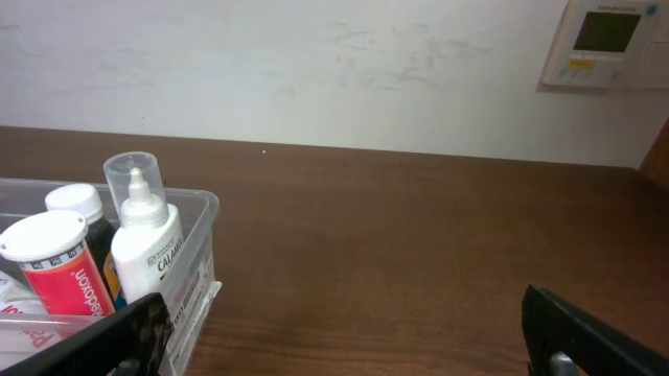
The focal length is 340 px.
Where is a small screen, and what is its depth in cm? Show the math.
Position in the image: (605, 42)
Opposite edges: (580, 30), (632, 33)
Size in the image = √((632 - 580)² + (33 - 30)²) = 52 px
Actual size ≈ 7.9 cm
Distance from the camera = focal length × actual size / size in the image = 340 × 7.9 / 52 = 51.7 cm
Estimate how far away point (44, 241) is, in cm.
16.3
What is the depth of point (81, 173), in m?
0.49
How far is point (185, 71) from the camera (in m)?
0.57
